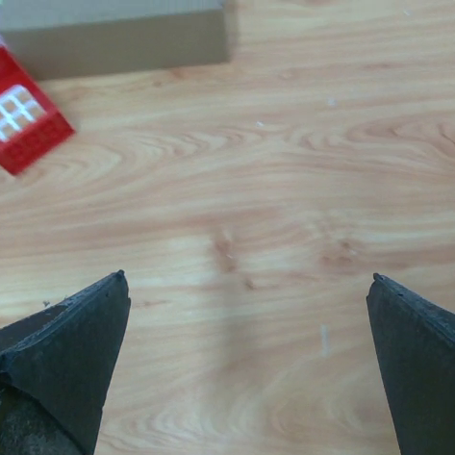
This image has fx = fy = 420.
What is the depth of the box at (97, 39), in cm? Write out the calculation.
Physical span ≈ 18.1 cm
Opposite edges: (3, 39), (227, 39)
Apparent span = 227 - 3 = 224 px
Depth = focal length * physical span / apparent span = 420 * 18.1 / 224 = 33.9 cm
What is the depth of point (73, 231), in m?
0.33
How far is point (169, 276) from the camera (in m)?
0.31
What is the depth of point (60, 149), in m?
0.35
